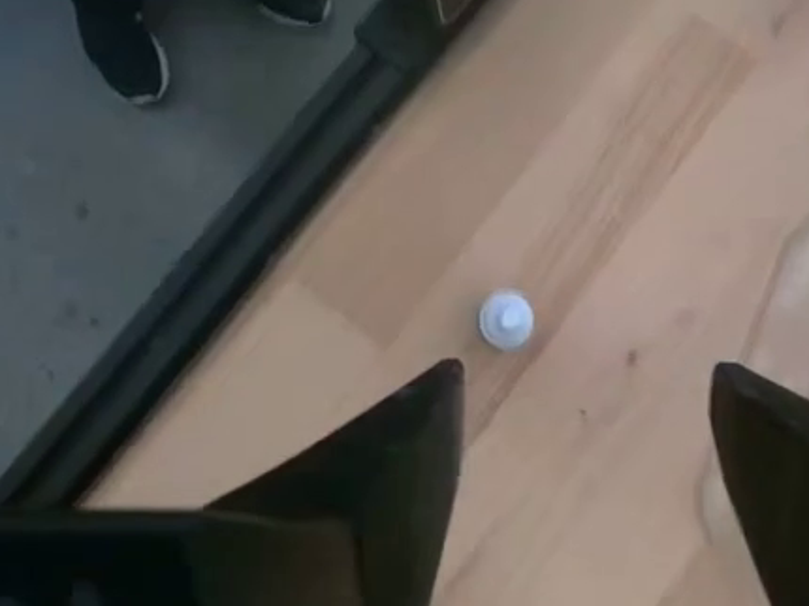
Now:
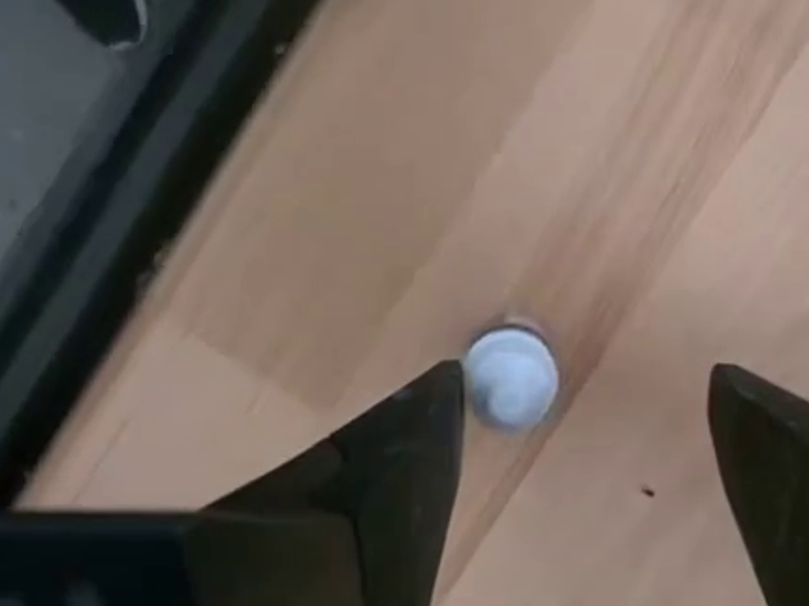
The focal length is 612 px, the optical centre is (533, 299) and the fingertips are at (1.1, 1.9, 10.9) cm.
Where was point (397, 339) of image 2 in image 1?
[434, 305]
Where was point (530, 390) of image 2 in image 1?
[519, 326]
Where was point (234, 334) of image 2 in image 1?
[332, 294]
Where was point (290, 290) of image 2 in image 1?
[369, 271]
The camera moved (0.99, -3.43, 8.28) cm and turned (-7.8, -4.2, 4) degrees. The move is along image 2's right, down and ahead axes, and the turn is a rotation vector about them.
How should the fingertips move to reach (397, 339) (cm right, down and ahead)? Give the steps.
In image 1: (434, 305)
Lens distortion: small
With the camera's turn undone = (434, 305) rotated by (7.8, 4.2, -4) degrees = (477, 227)
Parallax in y = 227 - 339 = -112 px
Pixels from centre = 227 - 299 = -72 px
Depth = (focal length * move down - pixels from centre * move ahead) / parallax = (612 * (-3.43) - (-72) * 8.28) / (-112) = (-2099.16 - (-596.16)) / (-112) = -1503 / (-112) = 13.4 cm
Right of the camera = (x - centre x) * depth / focal length = (397 - 533) * 13.4 / 612 = -3.0 cm
Down from the camera = (y - centre y) * depth / focal length = (339 - 299) * 13.4 / 612 = 0.9 cm
From the fingertips = (right, down, depth) - fingertips = (-3.0, 0.9, 13.4) - (1.1, 1.9, 10.9) = (-4.1, -1.0, 2.5) cm
Between the fingers? no
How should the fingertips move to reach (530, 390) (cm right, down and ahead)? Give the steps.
In image 1: (519, 326)
Lens distortion: small
With the camera's turn undone = (519, 326) rotated by (7.8, 4.2, -4) degrees = (563, 242)
Parallax in y = 242 - 390 = -148 px
Pixels from centre = 242 - 299 = -57 px
Depth = (focal length * move down - pixels from centre * move ahead) / parallax = (612 * (-3.43) - (-57) * 8.28) / (-148) = (-2099.16 - (-471.96)) / (-148) = -1627.2 / (-148) = 11.0 cm
Right of the camera = (x - centre x) * depth / focal length = (530 - 533) * 11.0 / 612 = -0.1 cm
Down from the camera = (y - centre y) * depth / focal length = (390 - 299) * 11.0 / 612 = 1.6 cm
From the fingertips = (right, down, depth) - fingertips = (-0.1, 1.6, 11.0) - (1.1, 1.9, 10.9) = (-1.2, -0.3, 0.1) cm
Between the fingers? yes
